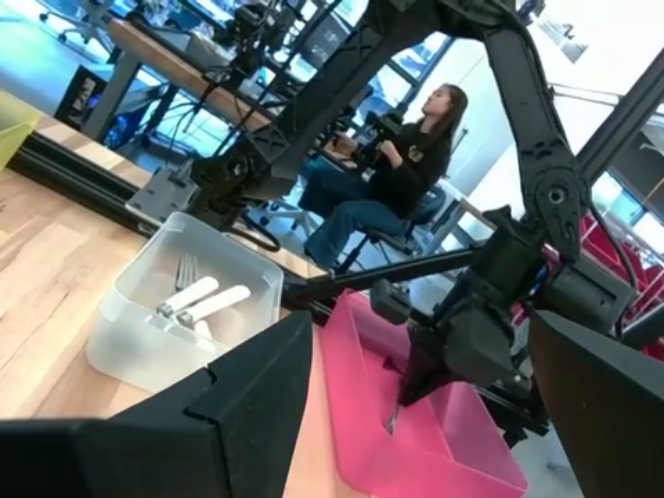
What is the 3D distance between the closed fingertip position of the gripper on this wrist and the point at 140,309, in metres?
0.252

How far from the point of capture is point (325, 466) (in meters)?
0.378

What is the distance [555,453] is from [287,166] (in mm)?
3257

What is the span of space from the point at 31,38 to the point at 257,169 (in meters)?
3.993

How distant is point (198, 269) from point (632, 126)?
1.790 feet

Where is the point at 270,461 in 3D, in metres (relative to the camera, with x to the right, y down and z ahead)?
(-0.011, 0.037, 0.079)

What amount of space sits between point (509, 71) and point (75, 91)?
228.6cm

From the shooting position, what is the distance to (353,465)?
37.2 centimetres

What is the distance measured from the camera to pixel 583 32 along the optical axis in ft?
12.277

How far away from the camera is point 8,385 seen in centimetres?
28.9

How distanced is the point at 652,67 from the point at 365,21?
1.200 ft

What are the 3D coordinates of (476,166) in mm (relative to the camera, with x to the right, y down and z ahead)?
(1405, -800, 4227)

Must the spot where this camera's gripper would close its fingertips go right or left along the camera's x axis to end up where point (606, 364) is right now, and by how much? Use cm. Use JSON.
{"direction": "right", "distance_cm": 2.5}

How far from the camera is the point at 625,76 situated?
3400 millimetres

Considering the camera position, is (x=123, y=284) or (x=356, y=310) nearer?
(x=123, y=284)

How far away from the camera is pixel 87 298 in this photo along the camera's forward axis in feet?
1.276

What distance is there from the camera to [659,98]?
1.686ft

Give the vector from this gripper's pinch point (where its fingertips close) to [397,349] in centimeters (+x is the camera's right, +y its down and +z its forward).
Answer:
(6.9, 11.7, 50.1)

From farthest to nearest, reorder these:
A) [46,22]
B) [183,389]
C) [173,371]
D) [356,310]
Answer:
[46,22]
[356,310]
[173,371]
[183,389]

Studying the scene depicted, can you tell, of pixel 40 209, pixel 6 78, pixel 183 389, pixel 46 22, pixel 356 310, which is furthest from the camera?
pixel 46 22

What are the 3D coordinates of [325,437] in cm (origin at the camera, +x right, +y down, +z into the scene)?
(-0.5, 17.2, 40.8)

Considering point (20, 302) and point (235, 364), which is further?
point (20, 302)

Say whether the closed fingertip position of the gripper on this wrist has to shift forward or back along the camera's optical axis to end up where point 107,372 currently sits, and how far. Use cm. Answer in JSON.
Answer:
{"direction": "forward", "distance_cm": 22.6}

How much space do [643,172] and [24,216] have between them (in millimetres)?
5565

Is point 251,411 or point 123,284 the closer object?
point 251,411

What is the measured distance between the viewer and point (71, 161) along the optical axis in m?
0.530

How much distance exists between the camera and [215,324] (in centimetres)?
44.4
